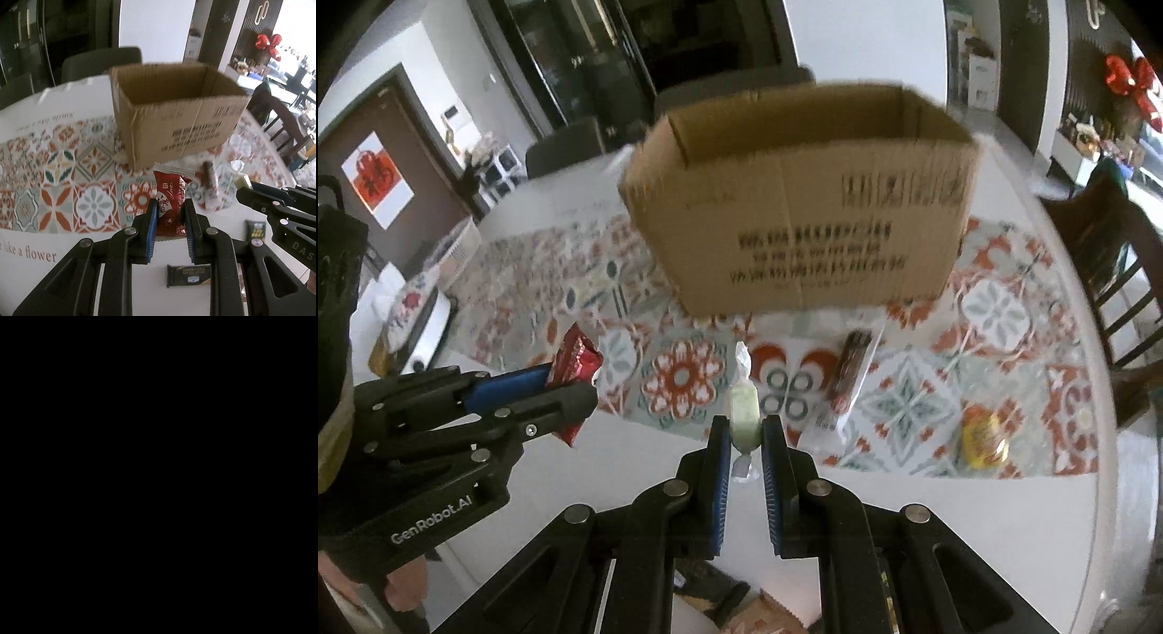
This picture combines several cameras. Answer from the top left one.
1. The open box at pixel (180, 106) — depth? No need to be exact. Use a full sentence.
Along the camera's viewing axis, the open box at pixel (180, 106) is 18 cm out.
2. Let me check the distance from the open box at pixel (180, 106) to the red packet at pixel (171, 194). No need to be exact. Use a full sentence.
The distance separating the open box at pixel (180, 106) and the red packet at pixel (171, 194) is roughly 12 cm.
3. Estimate how far from the lens the red packet at pixel (171, 194) is. No need to be exact. Use a full sentence.
The red packet at pixel (171, 194) has a depth from the camera of 11 cm.
4. Check which of point (90, 191) and point (282, 227) is farther from the camera. Use a full sentence.
Of point (90, 191) and point (282, 227), the camera is farther from point (90, 191).
5. Tell me the distance from the camera to point (239, 235). No need to be exact. Tell me briefly.
The camera sees point (239, 235) at a depth of 22 cm.
6. How far is point (230, 202) from where the picture was taken? No need to be exact. Tell me briefly.
The z-distance from the camera to point (230, 202) is 26 cm.
7. how far away is point (143, 284) from the camera in this shot
No need to be exact. Tell me briefly.
Point (143, 284) has a depth from the camera of 17 cm.
8. Compute the norm of the vector from point (230, 202) to point (90, 191). No need to be exact. Use a full sentence.
A string stretched from point (230, 202) to point (90, 191) would measure 27 cm.
